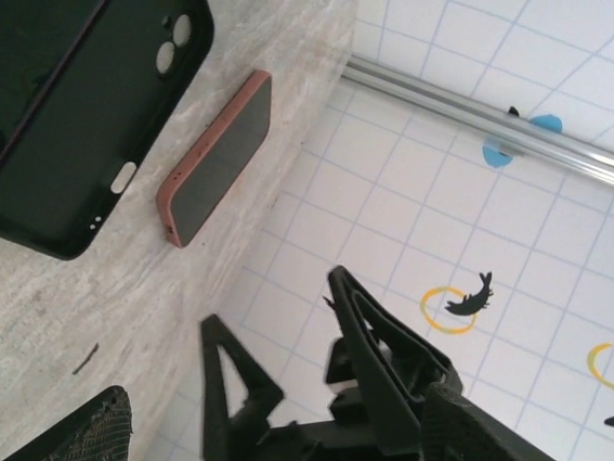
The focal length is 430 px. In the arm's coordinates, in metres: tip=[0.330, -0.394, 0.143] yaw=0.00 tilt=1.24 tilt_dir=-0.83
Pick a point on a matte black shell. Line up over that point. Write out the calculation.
Matte black shell: pixel (88, 119)
Spot straight below the gripper: left of the image
Error right in the image: about 0.071 m
Error up in the image: about -0.057 m
Image right, in the arm's axes = (cos(yaw), sin(yaw)) = (cos(0.00), sin(0.00)) = (1.000, 0.000)
Image up, in the arm's axes = (-sin(yaw), cos(yaw)) = (0.000, 1.000)
Move = error right * image right + error up * image up = 0.071 * (1.000, 0.000) + (-0.057) * (0.000, 1.000) = (0.071, -0.057) m
Target = tip + move = (0.330, -0.394) + (0.071, -0.057) = (0.401, -0.451) m
Distance to move = sqrt(0.071^2 + (-0.057)^2) = 0.091 m
Lined up before moving (within 0.02 m)? 0.091 >= 0.02, so no
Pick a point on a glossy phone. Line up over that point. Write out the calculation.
Glossy phone: pixel (229, 141)
Spot straight below the gripper: left of the image
Error right in the image: about 0.153 m
Error up in the image: about -0.176 m
Image right, in the arm's axes = (cos(yaw), sin(yaw)) = (cos(0.00), sin(0.00)) = (1.000, 0.000)
Image up, in the arm's axes = (-sin(yaw), cos(yaw)) = (0.000, 1.000)
Move = error right * image right + error up * image up = 0.153 * (1.000, 0.000) + (-0.176) * (0.000, 1.000) = (0.153, -0.176) m
Target = tip + move = (0.330, -0.394) + (0.153, -0.176) = (0.483, -0.570) m
Distance to move = sqrt(0.153^2 + (-0.176)^2) = 0.233 m
Lined up before moving (within 0.02 m)? 0.233 >= 0.02, so no
